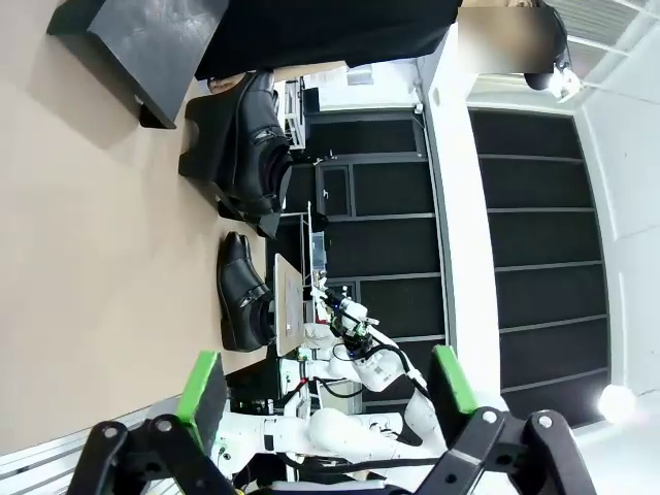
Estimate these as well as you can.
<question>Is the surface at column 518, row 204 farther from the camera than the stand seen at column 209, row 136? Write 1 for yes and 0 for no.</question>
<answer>1</answer>
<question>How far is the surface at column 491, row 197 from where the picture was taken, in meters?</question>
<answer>4.402 m</answer>
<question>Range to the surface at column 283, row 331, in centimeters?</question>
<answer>207.4 cm</answer>
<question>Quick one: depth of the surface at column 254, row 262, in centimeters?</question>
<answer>113.5 cm</answer>
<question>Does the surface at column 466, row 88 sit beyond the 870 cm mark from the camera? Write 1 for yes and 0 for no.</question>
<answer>0</answer>
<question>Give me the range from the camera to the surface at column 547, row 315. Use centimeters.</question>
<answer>404.0 cm</answer>
